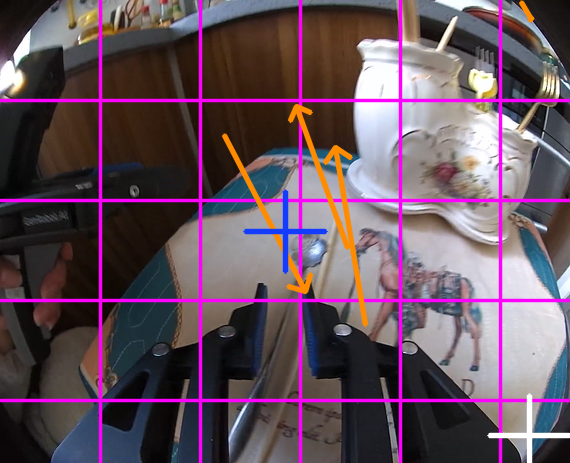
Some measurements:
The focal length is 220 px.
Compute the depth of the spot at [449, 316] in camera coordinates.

about 0.114 m

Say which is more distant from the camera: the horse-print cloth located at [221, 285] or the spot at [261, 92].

the spot at [261, 92]

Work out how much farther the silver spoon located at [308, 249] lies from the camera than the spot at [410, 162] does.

about 0.036 m

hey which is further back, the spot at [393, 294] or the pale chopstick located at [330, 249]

the pale chopstick located at [330, 249]

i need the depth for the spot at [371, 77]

about 0.118 m

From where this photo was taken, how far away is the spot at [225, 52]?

about 0.318 m

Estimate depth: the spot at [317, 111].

about 0.375 m

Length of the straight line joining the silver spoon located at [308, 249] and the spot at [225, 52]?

about 0.431 m

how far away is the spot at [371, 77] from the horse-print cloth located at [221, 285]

about 0.189 m

